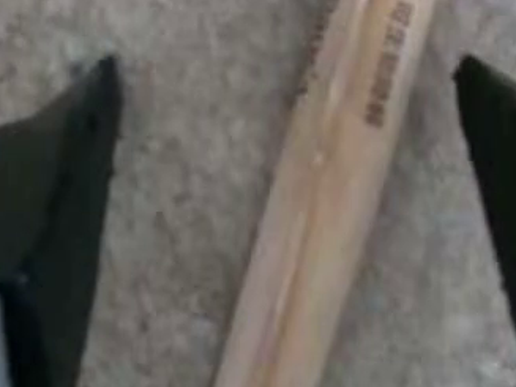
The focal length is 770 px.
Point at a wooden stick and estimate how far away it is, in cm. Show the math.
Location: (374, 30)
Endpoints: (307, 71), (407, 101)
Apparent size = sqrt((407 - 307)^2 + (101 - 71)^2) = 104 px
True size: about 1.7 cm
Depth = focal length * true size / apparent size = 770 * 1.7 / 104 = 12.6 cm
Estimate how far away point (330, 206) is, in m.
0.127
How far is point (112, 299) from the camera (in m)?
0.131
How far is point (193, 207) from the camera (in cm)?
13.2
